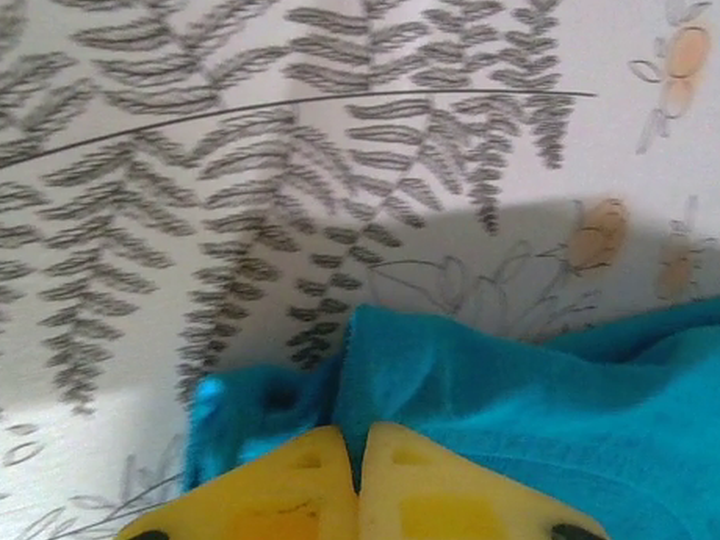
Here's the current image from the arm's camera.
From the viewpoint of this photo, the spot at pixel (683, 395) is 15.6 cm away.
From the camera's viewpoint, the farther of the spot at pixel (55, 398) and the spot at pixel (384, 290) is the spot at pixel (384, 290).
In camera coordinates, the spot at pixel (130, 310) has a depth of 9.3 cm.
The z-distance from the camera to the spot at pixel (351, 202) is 10.5 cm.
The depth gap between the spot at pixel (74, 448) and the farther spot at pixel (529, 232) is 3.2 cm.
